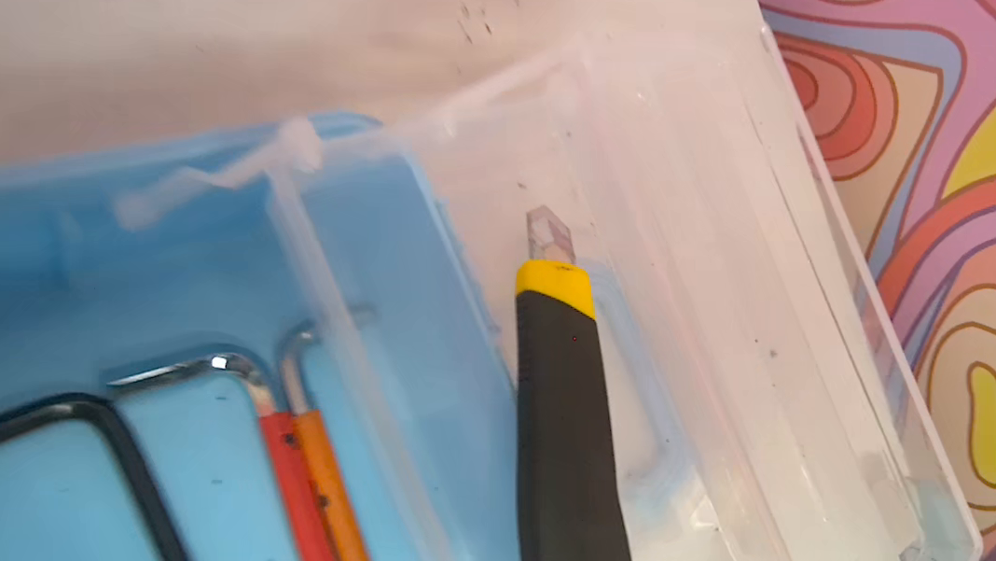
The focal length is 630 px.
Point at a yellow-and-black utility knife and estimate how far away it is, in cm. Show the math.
Location: (568, 503)
Edges: (517, 481), (614, 469)
Apparent size = √((614 − 517)² + (481 − 469)²) = 98 px
True size ≈ 3.3 cm
Depth = focal length × true size ÷ apparent size = 630 × 3.3 ÷ 98 = 21.2 cm
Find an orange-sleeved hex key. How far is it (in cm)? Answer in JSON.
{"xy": [313, 437], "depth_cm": 23.3}
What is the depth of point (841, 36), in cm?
56.3
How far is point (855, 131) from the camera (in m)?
0.56
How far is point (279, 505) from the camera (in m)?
0.23
